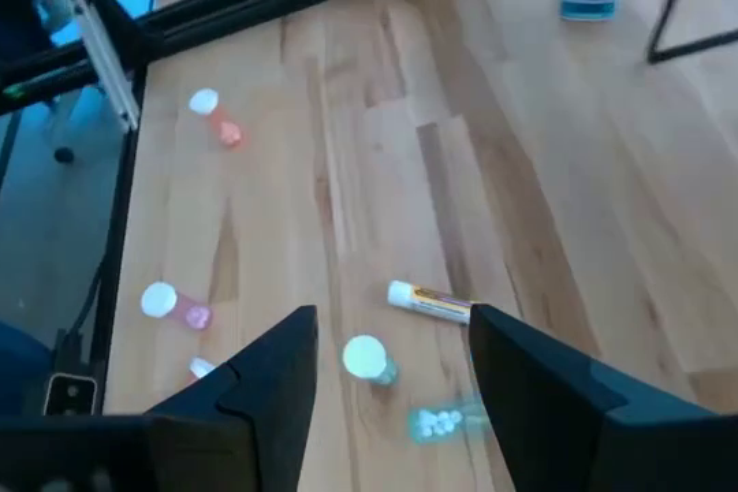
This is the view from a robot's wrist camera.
Measured against the claw, the white cap at x=160, y=294 lies left.
The approach-axis offset between the TCP and the white cap at x=160, y=294 is 8in.
